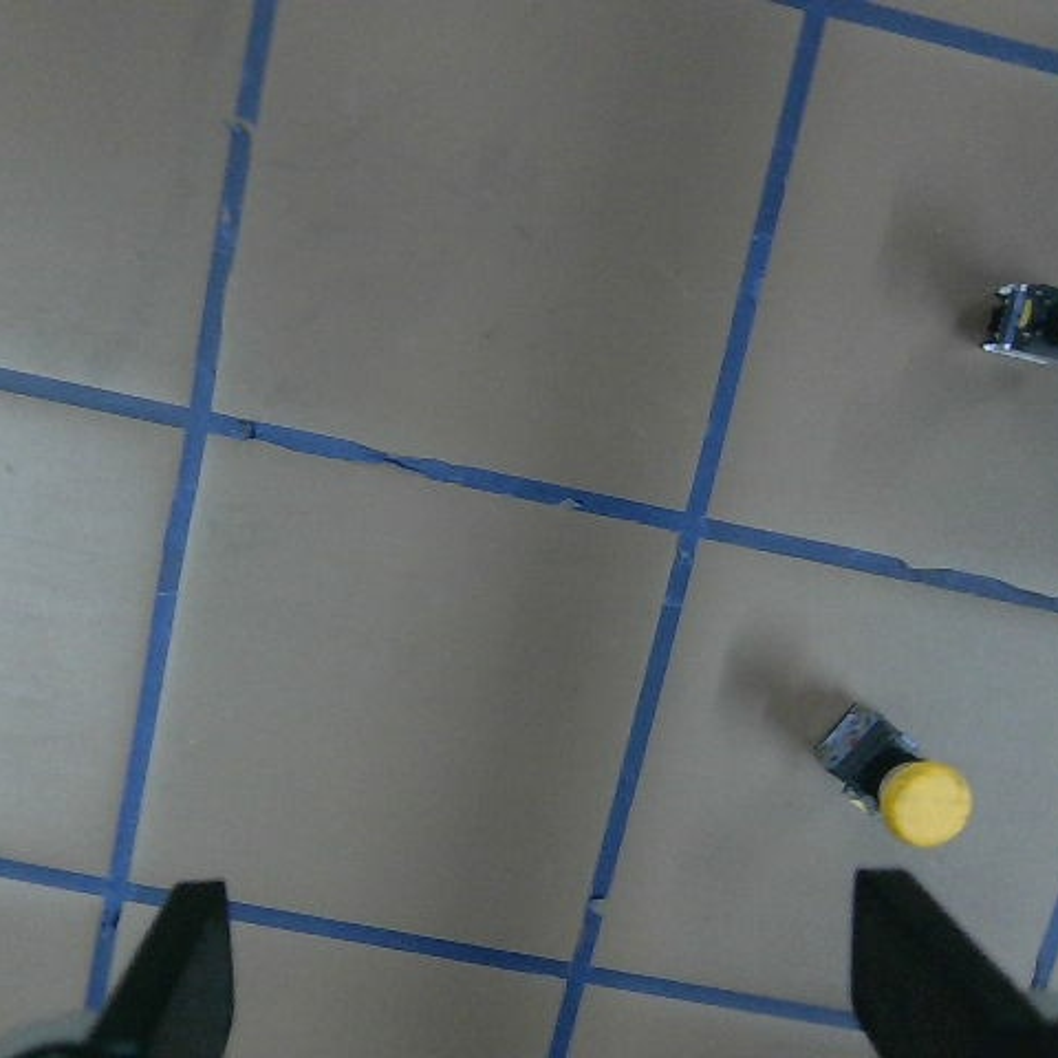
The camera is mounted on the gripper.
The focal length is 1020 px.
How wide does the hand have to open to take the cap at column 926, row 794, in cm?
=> 3.9 centimetres.
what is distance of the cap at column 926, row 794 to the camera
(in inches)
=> 17.0 inches.
